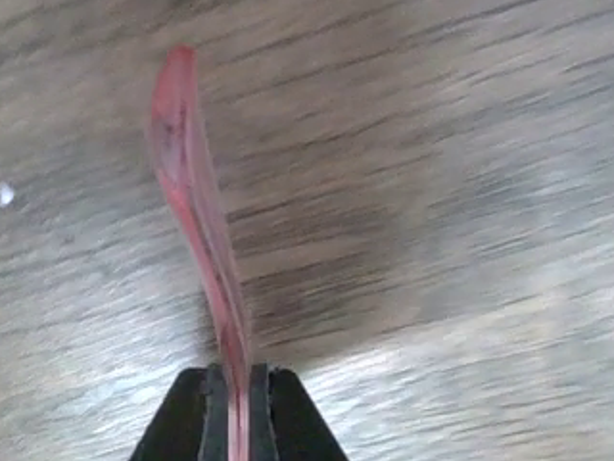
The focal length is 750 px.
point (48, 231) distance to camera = 9.4 cm
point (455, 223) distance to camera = 9.5 cm
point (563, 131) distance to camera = 8.9 cm
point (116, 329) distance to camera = 10.1 cm
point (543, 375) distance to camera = 10.6 cm
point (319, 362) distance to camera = 10.4 cm
